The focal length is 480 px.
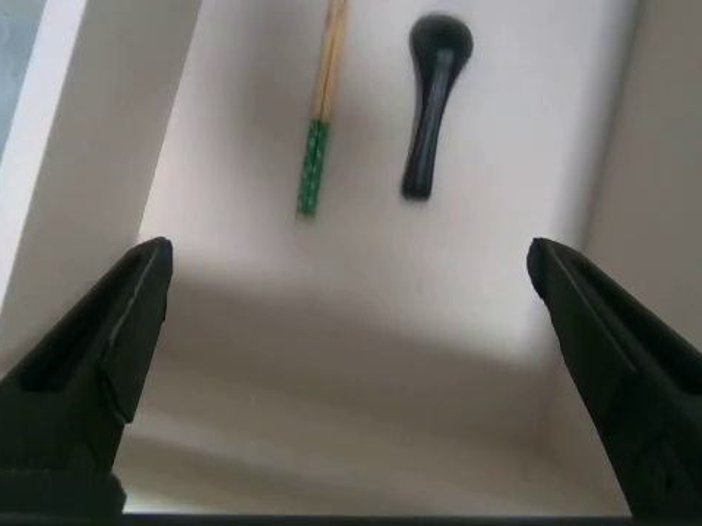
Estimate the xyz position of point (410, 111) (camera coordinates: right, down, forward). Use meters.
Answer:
(0.044, -0.116, 0.369)

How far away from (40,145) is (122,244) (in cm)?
12.0

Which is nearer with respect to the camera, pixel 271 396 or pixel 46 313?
pixel 46 313

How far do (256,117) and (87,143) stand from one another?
0.461ft

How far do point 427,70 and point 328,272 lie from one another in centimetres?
16.8

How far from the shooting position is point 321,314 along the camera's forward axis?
35.5 cm

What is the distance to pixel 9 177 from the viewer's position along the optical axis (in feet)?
0.680

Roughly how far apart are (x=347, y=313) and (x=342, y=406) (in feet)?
0.225

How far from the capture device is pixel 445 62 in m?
0.358

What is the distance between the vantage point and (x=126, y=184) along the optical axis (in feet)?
0.997

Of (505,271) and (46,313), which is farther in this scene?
(505,271)

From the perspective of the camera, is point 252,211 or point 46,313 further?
point 252,211

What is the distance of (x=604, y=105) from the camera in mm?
373

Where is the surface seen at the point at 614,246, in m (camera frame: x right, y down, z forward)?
(0.174, -0.011, 0.328)

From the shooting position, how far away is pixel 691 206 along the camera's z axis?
0.270 meters

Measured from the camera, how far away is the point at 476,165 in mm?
369

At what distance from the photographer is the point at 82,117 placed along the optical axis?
23.5 cm

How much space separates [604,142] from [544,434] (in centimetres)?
22.3

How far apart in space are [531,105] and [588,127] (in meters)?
0.046

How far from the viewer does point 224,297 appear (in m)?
0.350

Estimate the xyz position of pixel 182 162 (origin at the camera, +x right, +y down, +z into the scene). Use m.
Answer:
(-0.127, -0.075, 0.351)
